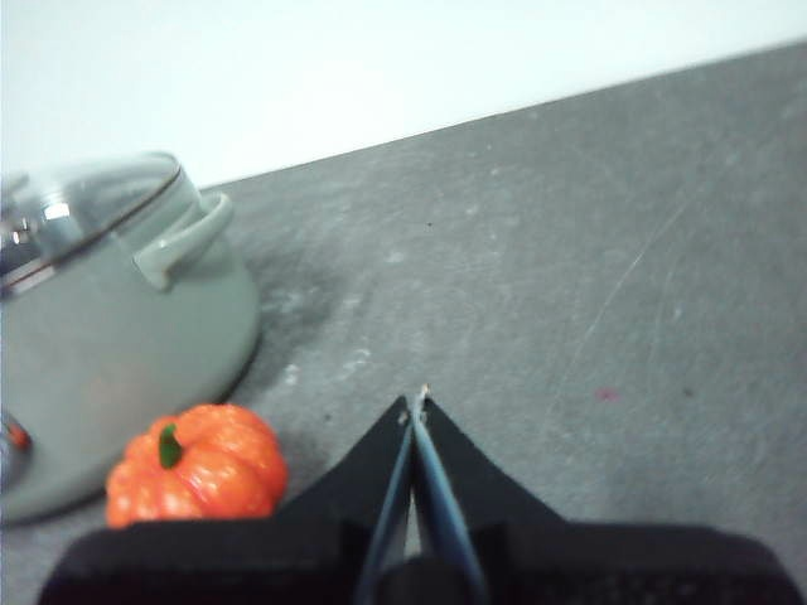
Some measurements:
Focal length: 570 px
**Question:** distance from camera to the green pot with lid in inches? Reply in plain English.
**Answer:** About 12.1 inches.

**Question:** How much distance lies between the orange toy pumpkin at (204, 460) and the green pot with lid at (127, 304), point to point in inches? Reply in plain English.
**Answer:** About 4.0 inches.

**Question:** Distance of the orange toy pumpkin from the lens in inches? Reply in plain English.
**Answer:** Depth: 10.3 inches.

